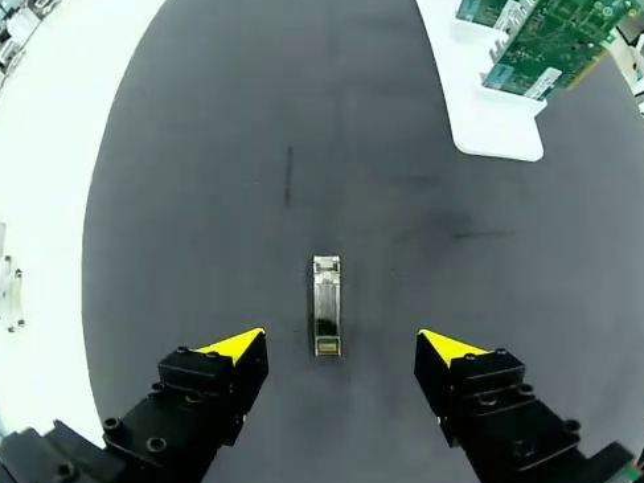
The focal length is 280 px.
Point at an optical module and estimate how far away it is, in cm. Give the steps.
Position in the image: (327, 307)
Edge pixels: (325, 255), (326, 355)
Apparent size = sqrt((326 - 325)**2 + (355 - 255)**2) = 100 px
Actual size ~ 5.7 cm
Depth = focal length * actual size / apparent size = 280 * 5.7 / 100 = 16.0 cm
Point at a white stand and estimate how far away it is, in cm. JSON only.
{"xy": [485, 122], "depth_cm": 17.8}
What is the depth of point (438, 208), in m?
0.167
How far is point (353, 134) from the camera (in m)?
0.175
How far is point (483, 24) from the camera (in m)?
0.160
